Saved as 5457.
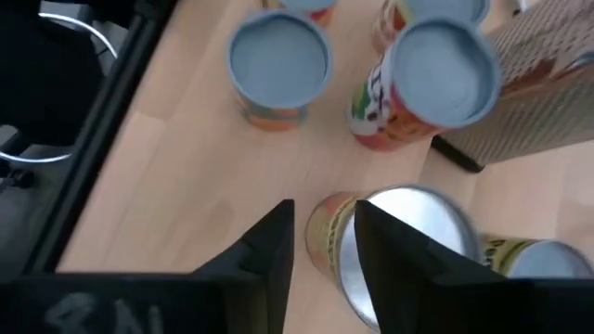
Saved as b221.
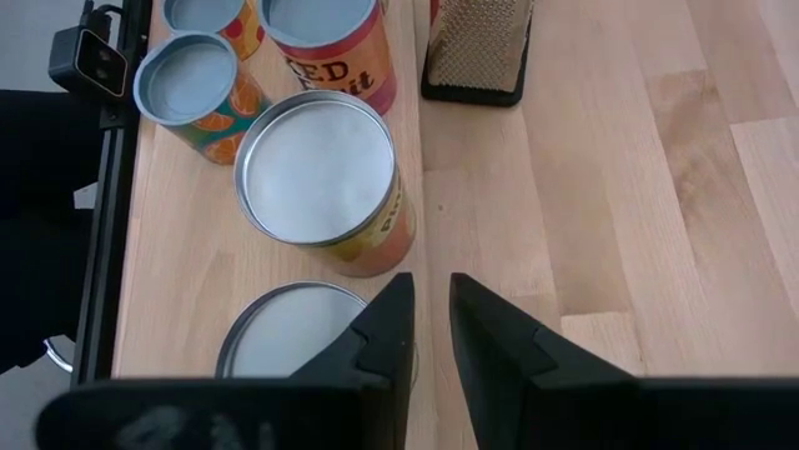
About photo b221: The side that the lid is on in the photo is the left.
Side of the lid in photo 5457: right.
